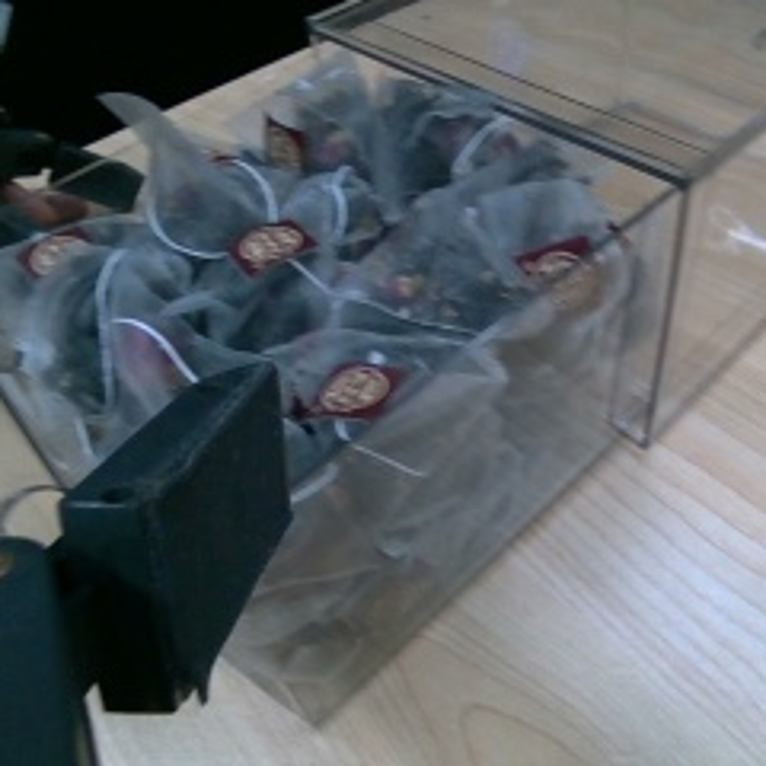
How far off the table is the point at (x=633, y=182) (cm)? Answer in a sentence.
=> Its height is 10.2 centimetres.
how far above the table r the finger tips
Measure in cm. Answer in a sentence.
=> I'd estimate 11.5 centimetres.
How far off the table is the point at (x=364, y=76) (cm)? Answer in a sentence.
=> Its height is 10.4 centimetres.
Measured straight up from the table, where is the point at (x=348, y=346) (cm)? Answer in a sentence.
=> It's 8.5 centimetres up.
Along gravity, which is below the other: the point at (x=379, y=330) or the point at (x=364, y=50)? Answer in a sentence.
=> It's the point at (x=379, y=330).
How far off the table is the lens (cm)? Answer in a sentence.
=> It's 20.5 centimetres up.
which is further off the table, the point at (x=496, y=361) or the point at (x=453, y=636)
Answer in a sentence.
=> The point at (x=496, y=361) is higher.
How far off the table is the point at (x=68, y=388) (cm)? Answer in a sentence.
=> Its height is 7.9 centimetres.
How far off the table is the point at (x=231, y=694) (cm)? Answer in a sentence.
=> Its height is 0.0 centimetres.
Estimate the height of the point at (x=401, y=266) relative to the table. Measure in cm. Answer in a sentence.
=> It's 9.6 centimetres up.
